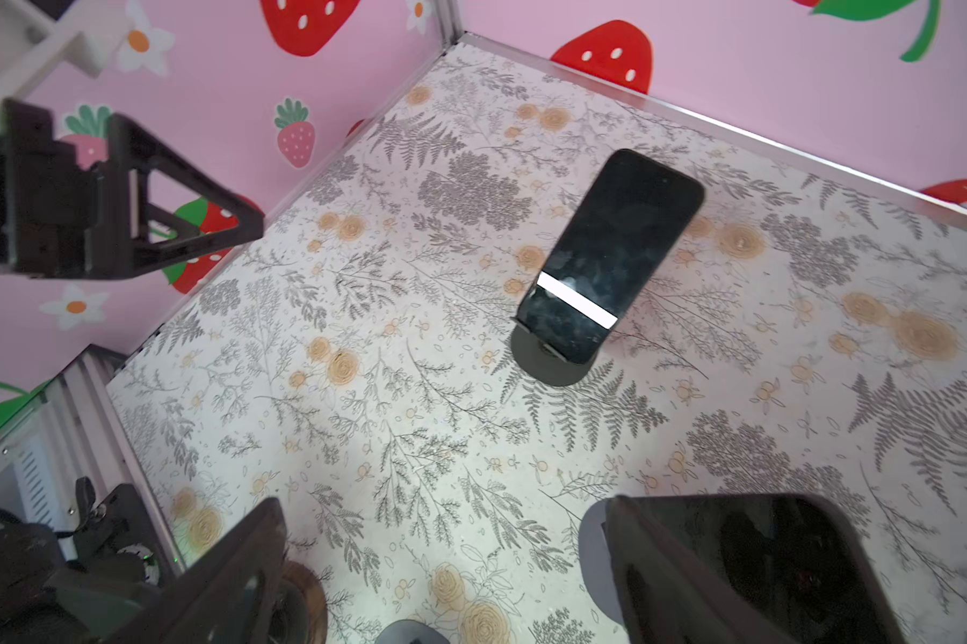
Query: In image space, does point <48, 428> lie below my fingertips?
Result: no
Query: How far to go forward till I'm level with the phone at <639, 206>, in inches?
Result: 8.1
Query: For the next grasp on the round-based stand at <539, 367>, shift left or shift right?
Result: right
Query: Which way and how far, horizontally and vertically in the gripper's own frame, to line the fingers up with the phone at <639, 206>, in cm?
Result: right by 13.8, up by 3.7
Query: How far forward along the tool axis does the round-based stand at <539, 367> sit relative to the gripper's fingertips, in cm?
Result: 24.0
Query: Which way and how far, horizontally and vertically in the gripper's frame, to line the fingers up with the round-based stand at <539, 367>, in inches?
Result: right by 3.6, down by 4.6
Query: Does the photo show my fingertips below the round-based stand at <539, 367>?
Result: yes
